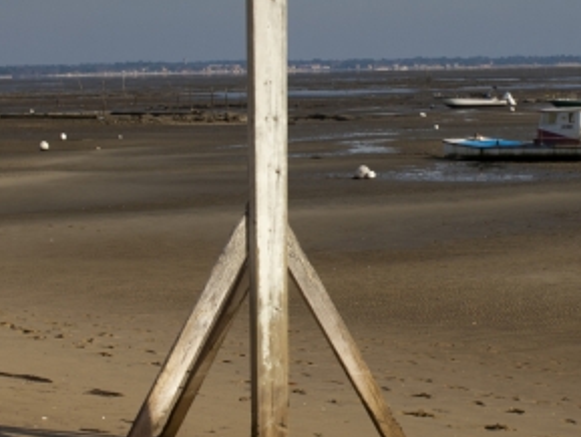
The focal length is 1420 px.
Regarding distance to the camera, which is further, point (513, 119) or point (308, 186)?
point (513, 119)

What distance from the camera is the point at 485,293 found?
15.5m

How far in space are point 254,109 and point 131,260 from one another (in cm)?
1165

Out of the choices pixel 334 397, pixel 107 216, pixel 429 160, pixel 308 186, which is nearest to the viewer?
pixel 334 397

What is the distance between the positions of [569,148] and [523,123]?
2238cm

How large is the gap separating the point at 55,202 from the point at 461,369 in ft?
57.4

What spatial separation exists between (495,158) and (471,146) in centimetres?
79

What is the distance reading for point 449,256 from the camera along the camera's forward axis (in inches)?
736

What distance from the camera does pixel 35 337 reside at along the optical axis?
1304cm

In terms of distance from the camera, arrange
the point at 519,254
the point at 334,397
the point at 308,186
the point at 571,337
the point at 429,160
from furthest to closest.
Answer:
the point at 429,160 > the point at 308,186 > the point at 519,254 > the point at 571,337 > the point at 334,397

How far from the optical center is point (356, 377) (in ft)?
25.4

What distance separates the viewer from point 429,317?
14209 mm

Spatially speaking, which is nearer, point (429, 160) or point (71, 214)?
point (71, 214)

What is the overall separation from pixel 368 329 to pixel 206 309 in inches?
243

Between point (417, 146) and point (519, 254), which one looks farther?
point (417, 146)

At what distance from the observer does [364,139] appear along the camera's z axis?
154 ft

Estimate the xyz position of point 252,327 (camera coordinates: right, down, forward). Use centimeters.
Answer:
(-20, 57, 768)

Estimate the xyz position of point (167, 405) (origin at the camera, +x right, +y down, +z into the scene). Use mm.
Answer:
(-628, 969, 7625)

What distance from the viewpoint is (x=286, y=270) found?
770 cm

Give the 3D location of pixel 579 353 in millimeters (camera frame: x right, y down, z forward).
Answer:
(2474, 1162, 12065)

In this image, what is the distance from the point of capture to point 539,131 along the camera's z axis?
38.3 meters

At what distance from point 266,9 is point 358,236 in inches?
542

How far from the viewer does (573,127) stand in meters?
36.9
